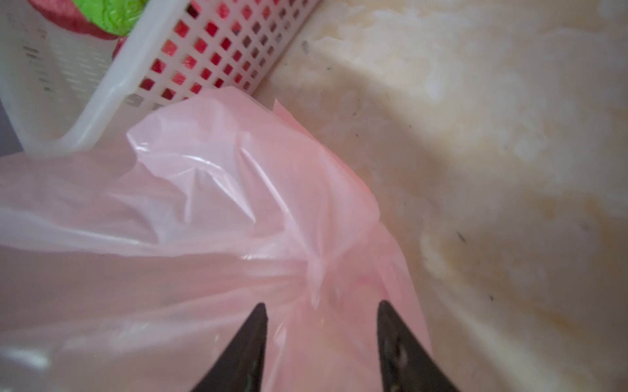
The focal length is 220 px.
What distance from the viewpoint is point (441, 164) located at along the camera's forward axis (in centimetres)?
14.1

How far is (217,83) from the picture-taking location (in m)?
0.15

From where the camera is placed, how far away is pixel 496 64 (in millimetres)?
136

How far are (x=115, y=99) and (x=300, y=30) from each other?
5.73 inches

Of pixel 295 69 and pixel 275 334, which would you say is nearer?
pixel 275 334

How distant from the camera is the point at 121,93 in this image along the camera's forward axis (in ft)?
0.32

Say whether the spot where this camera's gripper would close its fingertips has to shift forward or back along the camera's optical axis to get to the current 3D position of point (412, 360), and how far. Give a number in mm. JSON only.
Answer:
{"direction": "back", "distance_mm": 30}

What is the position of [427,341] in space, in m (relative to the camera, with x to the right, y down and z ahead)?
(0.069, 0.083, 0.133)

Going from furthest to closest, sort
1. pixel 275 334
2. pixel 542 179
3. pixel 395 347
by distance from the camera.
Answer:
pixel 275 334, pixel 542 179, pixel 395 347

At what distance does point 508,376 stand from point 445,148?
0.12m

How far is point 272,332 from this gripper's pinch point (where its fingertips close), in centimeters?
7.7

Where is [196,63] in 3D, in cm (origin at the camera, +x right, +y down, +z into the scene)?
(-6.6, -6.9, 12.4)

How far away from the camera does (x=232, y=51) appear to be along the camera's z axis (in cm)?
13.7

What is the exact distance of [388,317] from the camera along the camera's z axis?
84mm

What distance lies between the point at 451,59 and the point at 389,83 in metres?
0.04

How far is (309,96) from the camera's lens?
17.6 cm

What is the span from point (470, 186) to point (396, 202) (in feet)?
0.14

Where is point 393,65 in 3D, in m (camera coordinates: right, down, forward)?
(0.058, -0.086, 0.156)

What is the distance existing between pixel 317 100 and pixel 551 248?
168mm

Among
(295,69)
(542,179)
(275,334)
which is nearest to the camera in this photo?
(542,179)

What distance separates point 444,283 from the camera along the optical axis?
0.13 m

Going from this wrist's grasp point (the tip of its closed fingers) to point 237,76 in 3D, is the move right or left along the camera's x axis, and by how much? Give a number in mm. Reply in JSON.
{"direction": "left", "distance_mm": 55}

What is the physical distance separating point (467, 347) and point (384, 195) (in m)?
0.09

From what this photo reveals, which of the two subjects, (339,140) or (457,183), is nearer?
(457,183)

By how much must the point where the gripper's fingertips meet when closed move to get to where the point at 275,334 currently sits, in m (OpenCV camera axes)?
(-0.027, 0.040, 0.058)

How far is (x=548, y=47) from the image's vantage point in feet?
0.42
